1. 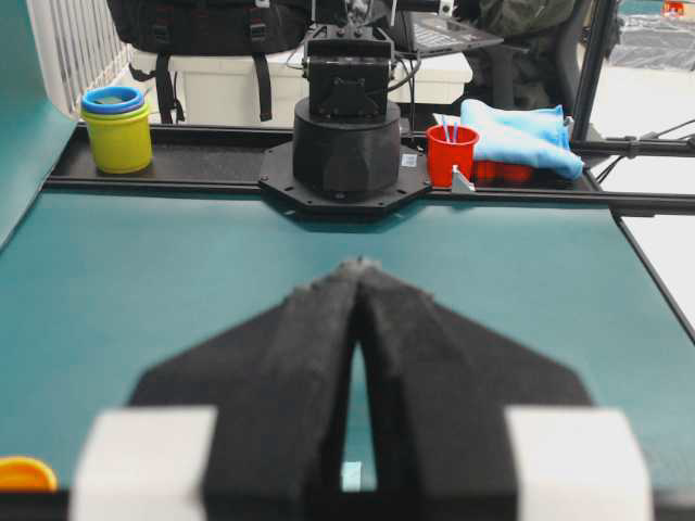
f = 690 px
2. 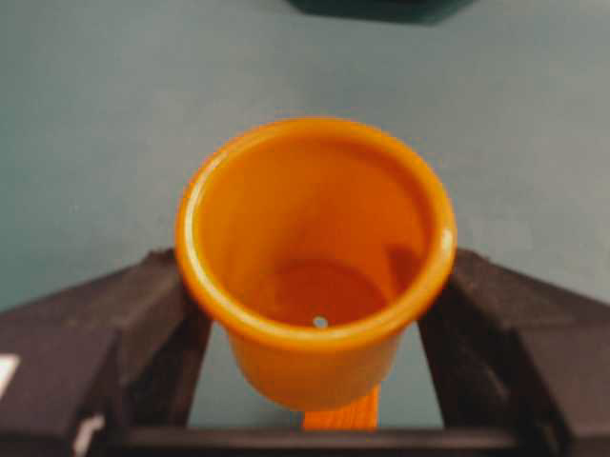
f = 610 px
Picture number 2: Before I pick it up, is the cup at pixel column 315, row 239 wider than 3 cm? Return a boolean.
true
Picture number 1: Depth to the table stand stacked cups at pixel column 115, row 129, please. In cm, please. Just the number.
83.5
